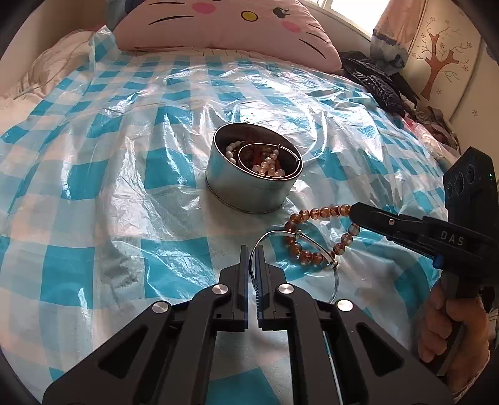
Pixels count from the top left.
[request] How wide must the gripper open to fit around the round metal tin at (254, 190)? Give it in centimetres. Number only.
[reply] 8.3
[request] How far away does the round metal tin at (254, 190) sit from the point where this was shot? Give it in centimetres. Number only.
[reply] 17.1
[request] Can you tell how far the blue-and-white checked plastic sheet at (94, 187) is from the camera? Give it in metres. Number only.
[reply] 0.155
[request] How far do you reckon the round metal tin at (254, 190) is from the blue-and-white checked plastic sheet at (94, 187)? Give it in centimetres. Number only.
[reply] 16.9
